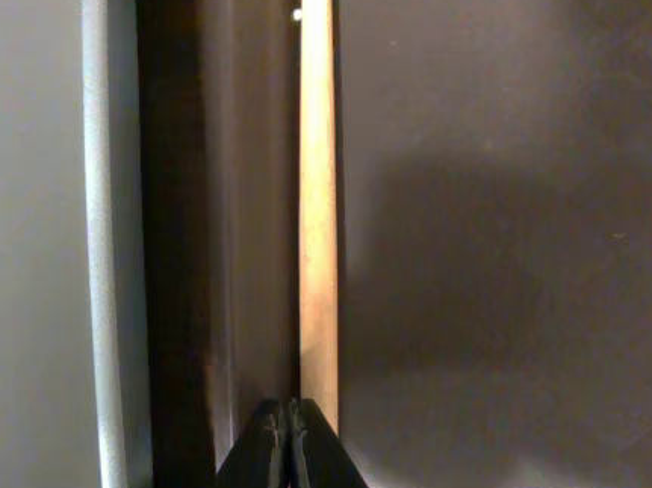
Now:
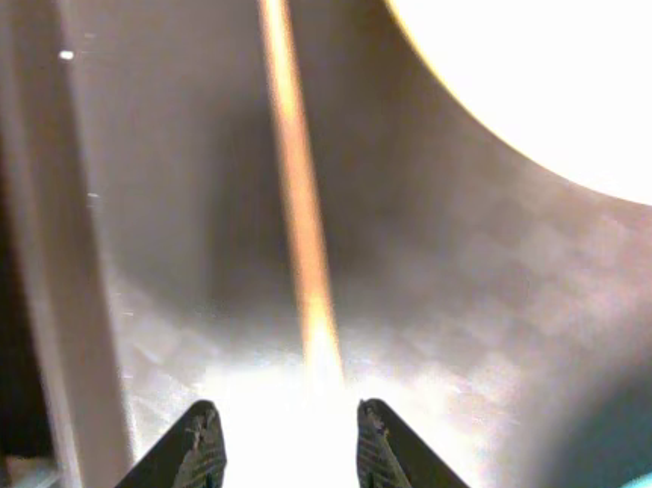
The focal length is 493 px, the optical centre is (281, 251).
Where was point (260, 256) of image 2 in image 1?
[555, 346]
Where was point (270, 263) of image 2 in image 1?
[569, 361]
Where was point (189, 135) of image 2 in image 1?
[464, 141]
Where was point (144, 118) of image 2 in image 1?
[395, 111]
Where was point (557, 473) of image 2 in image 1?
out of view
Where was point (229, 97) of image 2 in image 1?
[541, 83]
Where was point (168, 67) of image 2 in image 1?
[445, 33]
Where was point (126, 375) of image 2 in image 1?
hidden
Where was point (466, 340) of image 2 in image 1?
out of view
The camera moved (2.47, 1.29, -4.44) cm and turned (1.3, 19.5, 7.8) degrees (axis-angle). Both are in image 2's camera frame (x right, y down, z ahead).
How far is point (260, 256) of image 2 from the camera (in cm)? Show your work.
Match in image 1: (555, 346)
Lens distortion: small
Without the rotation = (555, 346) rotated by (-1.3, -19.5, -7.8) degrees = (375, 323)
Parallax in x = 375 − 260 = 115 px
Pixels from centre = 375 − 281 = 94 px
Depth = (focal length × move right − pixels from centre × move ahead) / parallax = (493 × 2.47 − 94 × (-4.44)) / 115 = (1217.71 − (-417.36)) / 115 = 1635.07 / 115 = 14.2 cm
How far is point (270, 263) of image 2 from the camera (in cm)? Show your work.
Match in image 1: (569, 361)
Lens distortion: small
Without the rotation = (569, 361) rotated by (-1.3, -19.5, -7.8) degrees = (387, 334)
Parallax in x = 387 − 270 = 117 px
Pixels from centre = 387 − 281 = 106 px
Depth = (focal length × move right − pixels from centre × move ahead) / parallax = (493 × 2.47 − 106 × (-4.44)) / 117 = (1217.71 − (-470.64)) / 117 = 1688.35 / 117 = 14.4 cm
